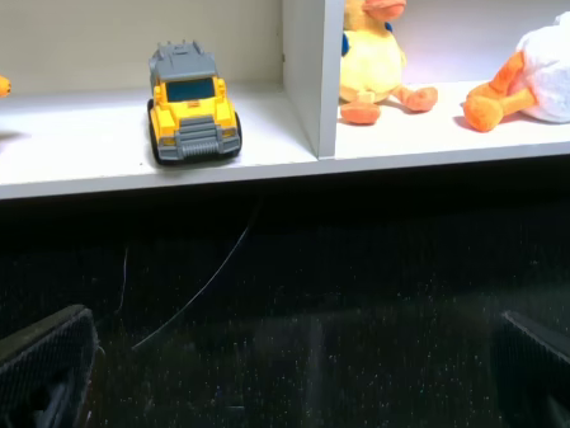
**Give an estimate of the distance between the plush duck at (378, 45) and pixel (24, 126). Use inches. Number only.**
12.4

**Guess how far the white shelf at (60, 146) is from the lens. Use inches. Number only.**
12.4

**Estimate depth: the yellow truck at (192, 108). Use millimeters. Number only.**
270

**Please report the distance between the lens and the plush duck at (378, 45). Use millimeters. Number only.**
350

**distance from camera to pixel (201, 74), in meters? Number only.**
0.265

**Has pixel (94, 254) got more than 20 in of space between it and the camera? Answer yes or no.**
No.

